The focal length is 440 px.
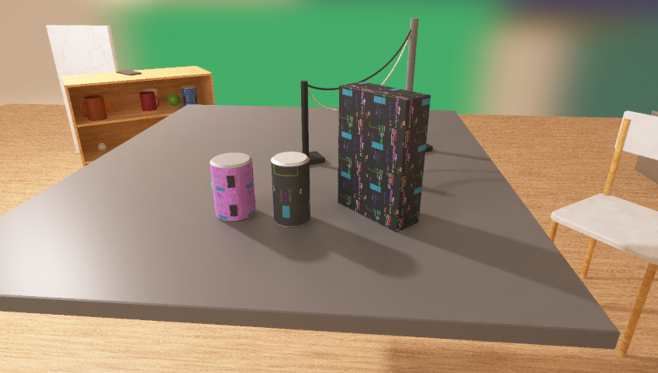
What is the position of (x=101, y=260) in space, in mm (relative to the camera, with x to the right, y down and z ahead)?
(-353, 115, 676)

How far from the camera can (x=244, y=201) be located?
78.1 cm

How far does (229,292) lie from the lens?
1.984 ft

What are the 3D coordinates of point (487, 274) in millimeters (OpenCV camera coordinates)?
(235, 130, 645)

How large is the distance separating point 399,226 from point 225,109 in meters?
1.008

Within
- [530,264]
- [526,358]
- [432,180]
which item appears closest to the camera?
[530,264]

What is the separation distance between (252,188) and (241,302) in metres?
0.259

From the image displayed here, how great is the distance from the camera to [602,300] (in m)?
2.045

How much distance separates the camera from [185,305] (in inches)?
22.82

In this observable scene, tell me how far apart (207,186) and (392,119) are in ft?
1.467

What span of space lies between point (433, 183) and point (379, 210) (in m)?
0.232

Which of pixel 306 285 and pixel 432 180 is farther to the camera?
pixel 432 180

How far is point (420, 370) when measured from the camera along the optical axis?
1660 millimetres

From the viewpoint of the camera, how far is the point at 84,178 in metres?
0.979

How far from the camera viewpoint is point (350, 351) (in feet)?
5.727

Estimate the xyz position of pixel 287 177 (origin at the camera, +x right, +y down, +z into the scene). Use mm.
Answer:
(-69, -15, 731)

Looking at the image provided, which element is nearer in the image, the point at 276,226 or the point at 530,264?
the point at 530,264

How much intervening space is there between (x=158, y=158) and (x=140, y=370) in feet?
3.242

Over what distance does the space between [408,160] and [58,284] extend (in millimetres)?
554

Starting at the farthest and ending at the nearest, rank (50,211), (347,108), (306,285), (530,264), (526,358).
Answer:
(526,358) → (50,211) → (347,108) → (530,264) → (306,285)

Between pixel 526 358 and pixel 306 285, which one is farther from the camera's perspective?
pixel 526 358

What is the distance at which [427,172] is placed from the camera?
3.333 ft

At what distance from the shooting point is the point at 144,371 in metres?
1.649
